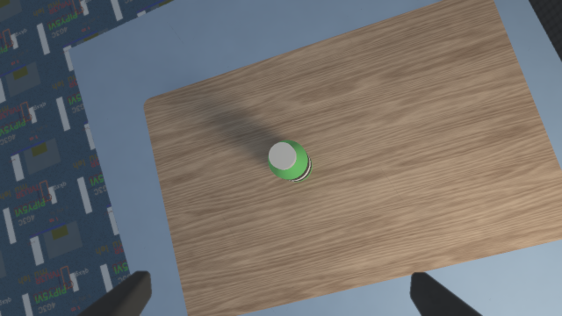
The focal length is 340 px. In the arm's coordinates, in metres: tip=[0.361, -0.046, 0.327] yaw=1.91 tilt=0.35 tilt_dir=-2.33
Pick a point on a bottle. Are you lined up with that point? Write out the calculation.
Bottle: at (290, 161)
Going straight down, the gripper lands at: (323, 218)
Error right in the picture ≈ -0.030 m
Error up in the picture ≈ 0.071 m
Picture right, in the arm's axes = (cos(yaw), sin(yaw)) = (cos(1.91), sin(1.91)) = (-0.333, 0.943)
Picture up, in the arm's axes = (-sin(yaw), cos(yaw)) = (-0.943, -0.333)
Move = error right × picture right + error up × picture up = -0.030 × (-0.333, 0.943) + 0.071 × (-0.943, -0.333) = (-0.057, -0.052) m
New position = tip + move = (0.361, -0.046) + (-0.057, -0.052) = (0.304, -0.098) m
Distance to move = √((-0.057)² + (-0.052)²) = 0.077 m
Lined up (within 0.02 m)? 0.077 ≥ 0.02, so no
